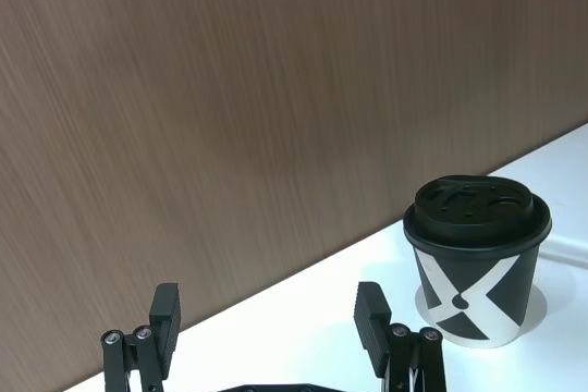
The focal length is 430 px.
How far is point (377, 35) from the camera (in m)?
0.414
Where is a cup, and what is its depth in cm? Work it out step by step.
Position in the image: (477, 261)
Opposite edges: (407, 239), (532, 275)
Size in the image = sqrt((532 - 407)**2 + (275 - 239)**2) = 130 px
Real size ~ 8.3 cm
Depth = focal length * real size / size in the image = 430 * 8.3 / 130 = 27.5 cm
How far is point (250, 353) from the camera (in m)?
0.369
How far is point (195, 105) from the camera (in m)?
0.359
